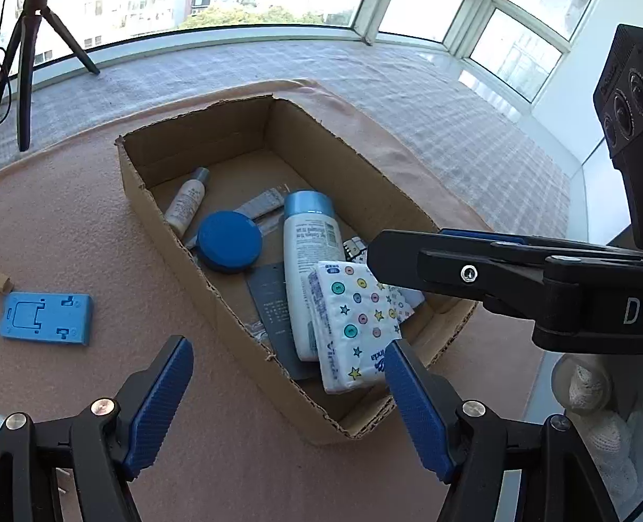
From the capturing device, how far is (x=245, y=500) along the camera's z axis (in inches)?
6.13

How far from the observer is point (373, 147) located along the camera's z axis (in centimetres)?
40.5

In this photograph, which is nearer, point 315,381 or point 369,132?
point 315,381

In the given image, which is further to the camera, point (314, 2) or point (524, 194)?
point (314, 2)

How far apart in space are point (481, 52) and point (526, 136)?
68.5 centimetres

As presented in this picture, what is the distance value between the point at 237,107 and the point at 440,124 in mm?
433

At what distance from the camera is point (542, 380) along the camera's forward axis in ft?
0.93

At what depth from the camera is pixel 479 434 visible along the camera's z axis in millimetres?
63

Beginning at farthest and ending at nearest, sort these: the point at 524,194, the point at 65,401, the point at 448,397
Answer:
the point at 524,194
the point at 65,401
the point at 448,397

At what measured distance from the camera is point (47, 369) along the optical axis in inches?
5.93

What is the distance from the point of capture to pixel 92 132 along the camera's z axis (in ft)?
0.89

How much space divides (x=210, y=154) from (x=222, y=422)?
0.23m

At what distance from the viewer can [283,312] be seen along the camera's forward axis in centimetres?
22.8

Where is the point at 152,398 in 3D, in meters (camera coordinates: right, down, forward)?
(-0.043, 0.037, 0.072)

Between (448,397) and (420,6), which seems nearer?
(448,397)

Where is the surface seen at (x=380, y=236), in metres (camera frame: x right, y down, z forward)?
(0.020, -0.008, 0.112)

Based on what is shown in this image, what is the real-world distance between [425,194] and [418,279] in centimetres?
31.1

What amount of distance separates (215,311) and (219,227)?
0.08 m

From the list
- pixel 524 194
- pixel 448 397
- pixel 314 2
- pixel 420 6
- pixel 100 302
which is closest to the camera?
pixel 448 397

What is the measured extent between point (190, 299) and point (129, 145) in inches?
5.08

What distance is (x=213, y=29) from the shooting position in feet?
1.59

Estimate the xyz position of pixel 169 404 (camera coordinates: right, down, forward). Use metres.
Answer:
(-0.044, 0.043, 0.082)

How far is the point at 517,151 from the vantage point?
0.66 m
